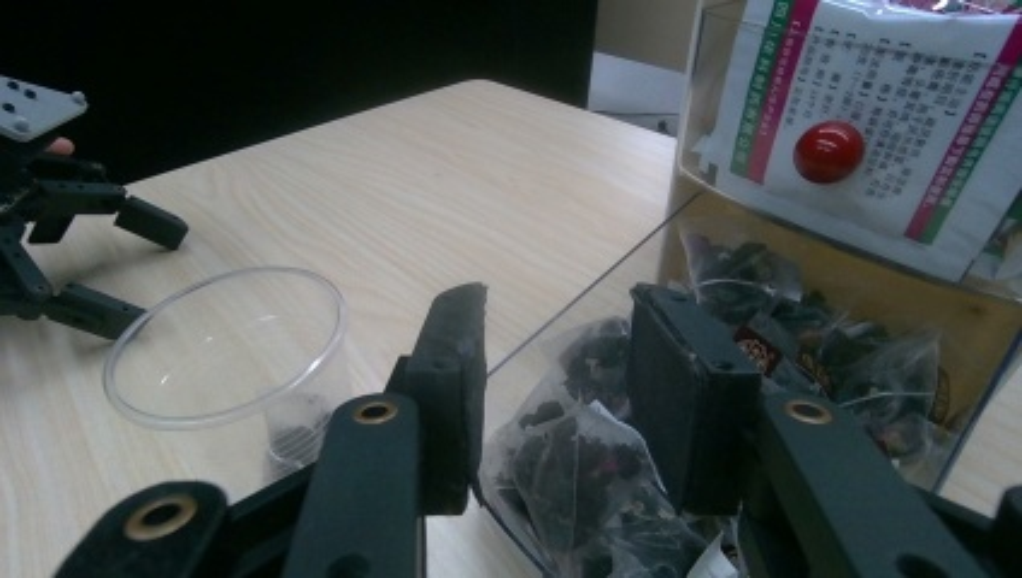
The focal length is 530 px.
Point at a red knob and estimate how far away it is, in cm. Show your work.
Position in the image: (832, 145)
Endpoints: (829, 121), (829, 181)
Span in the image = 181 - 121 = 60 px
Physical span ≈ 1.6 cm
Depth = focal length · physical span / span in the image = 530 · 1.6 / 60 = 14.1 cm
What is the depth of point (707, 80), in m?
0.180
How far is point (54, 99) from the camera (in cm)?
27.2
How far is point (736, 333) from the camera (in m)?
0.193
